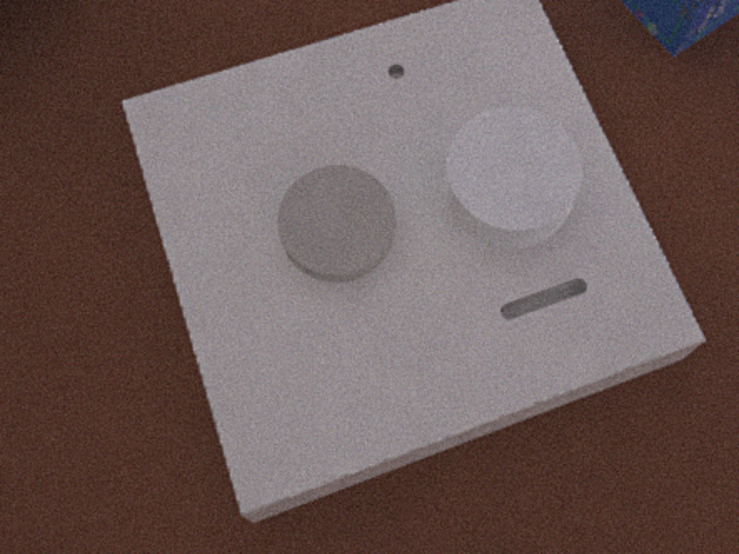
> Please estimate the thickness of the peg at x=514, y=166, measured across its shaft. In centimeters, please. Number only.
4
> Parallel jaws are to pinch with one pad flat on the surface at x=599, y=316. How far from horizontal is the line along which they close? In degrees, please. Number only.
90
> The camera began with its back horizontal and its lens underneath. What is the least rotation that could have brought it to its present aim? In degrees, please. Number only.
18
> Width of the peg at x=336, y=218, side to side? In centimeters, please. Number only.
4
